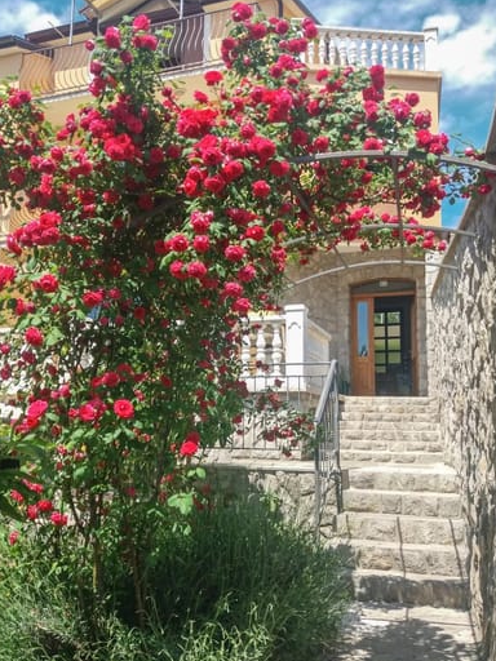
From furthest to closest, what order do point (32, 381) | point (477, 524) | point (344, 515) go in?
1. point (344, 515)
2. point (477, 524)
3. point (32, 381)

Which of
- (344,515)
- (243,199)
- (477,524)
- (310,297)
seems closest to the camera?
(243,199)

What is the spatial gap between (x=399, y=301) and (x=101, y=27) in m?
10.3

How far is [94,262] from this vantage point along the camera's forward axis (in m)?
3.14

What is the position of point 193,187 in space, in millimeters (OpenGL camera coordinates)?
(-243, 630, -2807)

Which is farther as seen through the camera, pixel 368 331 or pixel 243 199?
pixel 368 331

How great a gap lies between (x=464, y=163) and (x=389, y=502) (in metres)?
3.79

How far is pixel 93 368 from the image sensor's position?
11.0 feet

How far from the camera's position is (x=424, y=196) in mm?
3893

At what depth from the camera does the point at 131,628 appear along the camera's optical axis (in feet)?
10.6

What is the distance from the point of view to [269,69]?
350 cm

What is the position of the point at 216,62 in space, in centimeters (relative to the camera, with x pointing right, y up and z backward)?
(-66, 555, -1322)

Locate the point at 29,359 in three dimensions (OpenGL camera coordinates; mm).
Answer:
(-1102, -146, -3174)

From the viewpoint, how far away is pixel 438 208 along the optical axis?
3.95 m

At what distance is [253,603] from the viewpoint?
3204mm

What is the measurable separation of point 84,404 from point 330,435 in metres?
4.28

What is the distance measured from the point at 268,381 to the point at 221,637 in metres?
5.06

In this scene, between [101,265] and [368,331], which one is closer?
[101,265]

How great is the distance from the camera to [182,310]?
126 inches

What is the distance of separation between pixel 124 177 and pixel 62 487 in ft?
5.24

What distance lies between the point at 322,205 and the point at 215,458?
329cm

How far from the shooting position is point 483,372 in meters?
3.90

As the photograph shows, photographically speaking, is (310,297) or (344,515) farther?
(310,297)
